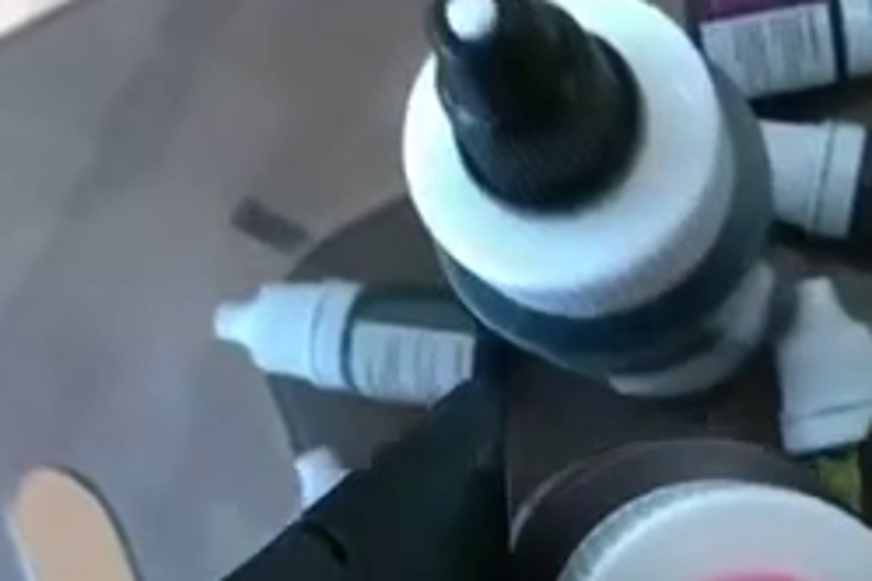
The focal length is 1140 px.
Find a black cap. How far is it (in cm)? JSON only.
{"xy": [537, 85], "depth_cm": 8.2}
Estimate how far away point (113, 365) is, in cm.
20.3
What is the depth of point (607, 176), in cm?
9.1
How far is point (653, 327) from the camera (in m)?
0.11
